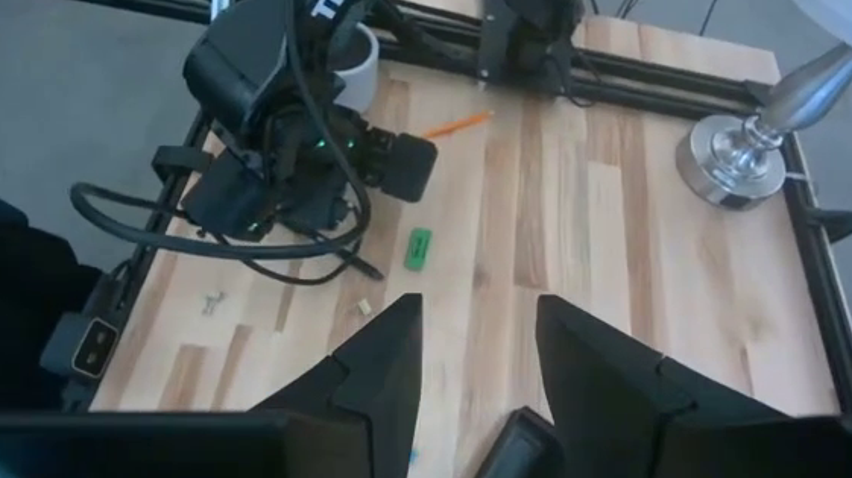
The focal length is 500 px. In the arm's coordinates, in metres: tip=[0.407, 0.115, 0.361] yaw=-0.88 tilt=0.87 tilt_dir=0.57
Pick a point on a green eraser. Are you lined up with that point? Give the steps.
Green eraser: at (421, 234)
Where the gripper would land, going straight down: (383, 449)
Gap right in the image ≈ 0.028 m
Gap up in the image ≈ 0.214 m
Image right, in the arm's axes = (cos(yaw), sin(yaw)) = (cos(-0.88), sin(-0.88)) = (0.637, -0.771)
Image up, in the arm's axes = (-sin(yaw), cos(yaw)) = (0.771, 0.637)
Move = gap right × image right + gap up × image up = 0.028 × (0.637, -0.771) + 0.214 × (0.771, 0.637) = (0.183, 0.115) m
Goal = tip + move = (0.407, 0.115) + (0.183, 0.115) = (0.590, 0.230) m
Length of the move = √(0.183² + 0.115²) = 0.216 m
Lined up (within 0.02 m)? 0.216 ≥ 0.02, so no
